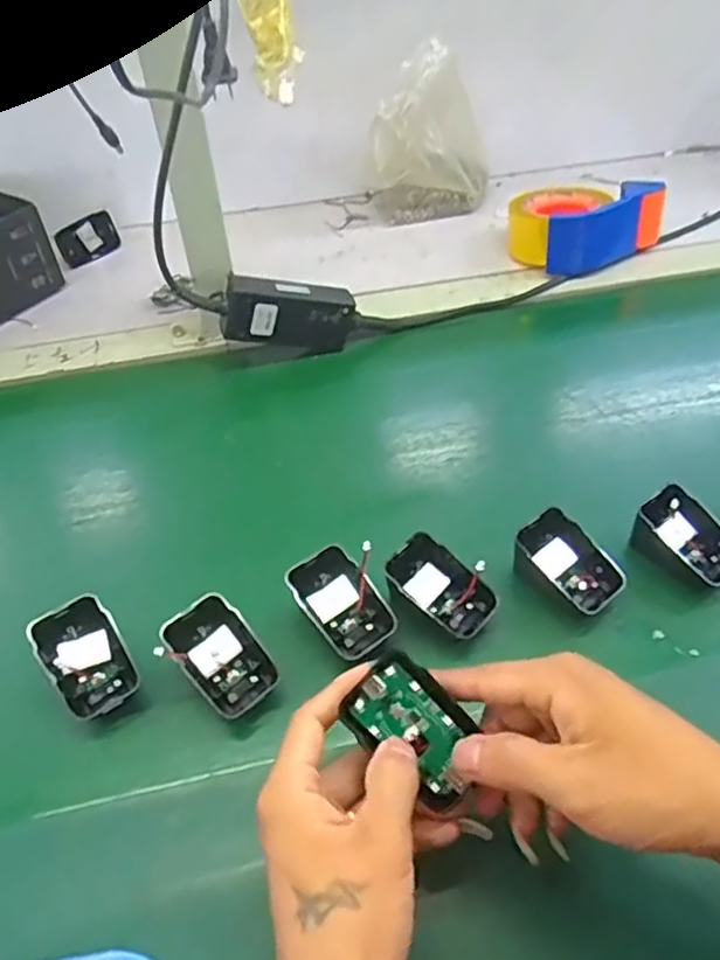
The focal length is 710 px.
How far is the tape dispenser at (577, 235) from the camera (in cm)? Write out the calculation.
Endpoints: (507, 238), (662, 223)
True size ≈ 16.6 cm
Size in the image = √((662 − 507)² + (238 − 223)²) = 156 px
Distance from the camera = focal length × true size / size in the image = 710 × 16.6 / 156 = 75.6 cm
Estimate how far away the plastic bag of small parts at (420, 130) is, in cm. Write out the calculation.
Endpoints: (432, 37), (432, 219)
True size ≈ 20.5 cm
Size in the image = 219 − 37 = 182 px
Distance from the camera = focal length × true size / size in the image = 710 × 20.5 / 182 = 80.0 cm
